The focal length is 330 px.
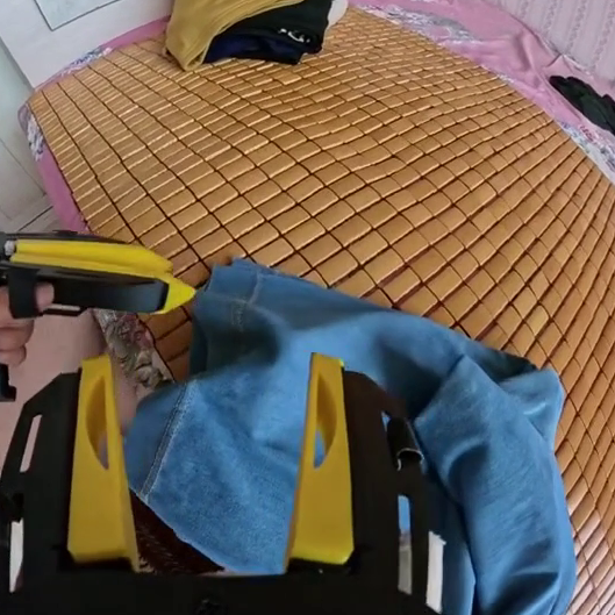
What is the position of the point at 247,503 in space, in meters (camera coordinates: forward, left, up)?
(0.210, 0.038, -0.144)

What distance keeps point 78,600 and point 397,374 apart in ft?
0.85

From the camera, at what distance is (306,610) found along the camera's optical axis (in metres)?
0.04

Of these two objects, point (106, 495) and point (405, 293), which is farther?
point (405, 293)

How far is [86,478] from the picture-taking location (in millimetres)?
55

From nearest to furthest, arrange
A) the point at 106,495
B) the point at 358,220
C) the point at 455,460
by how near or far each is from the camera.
the point at 106,495 < the point at 455,460 < the point at 358,220

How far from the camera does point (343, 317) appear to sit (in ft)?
0.90

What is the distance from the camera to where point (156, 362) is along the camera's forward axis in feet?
0.90

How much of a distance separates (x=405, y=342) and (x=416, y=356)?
1.5 centimetres

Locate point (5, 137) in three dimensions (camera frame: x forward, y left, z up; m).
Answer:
(0.627, 0.841, 0.567)

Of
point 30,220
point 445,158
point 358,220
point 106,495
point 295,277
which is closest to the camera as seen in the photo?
point 106,495

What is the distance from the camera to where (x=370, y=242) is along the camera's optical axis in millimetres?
342

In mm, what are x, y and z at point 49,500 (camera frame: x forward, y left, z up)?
(48, 55, -43)

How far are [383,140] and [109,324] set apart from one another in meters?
0.42

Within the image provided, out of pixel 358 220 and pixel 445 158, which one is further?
pixel 445 158

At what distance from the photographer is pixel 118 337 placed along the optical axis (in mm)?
301

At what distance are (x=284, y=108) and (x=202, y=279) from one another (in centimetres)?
30.7

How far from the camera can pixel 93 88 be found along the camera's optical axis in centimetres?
48.8

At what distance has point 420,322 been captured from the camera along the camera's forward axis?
0.915ft

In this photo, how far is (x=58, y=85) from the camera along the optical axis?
0.52 m

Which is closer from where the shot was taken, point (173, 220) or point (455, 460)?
point (455, 460)

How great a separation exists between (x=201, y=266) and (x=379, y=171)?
24.6 cm

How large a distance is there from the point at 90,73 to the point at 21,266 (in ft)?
2.38
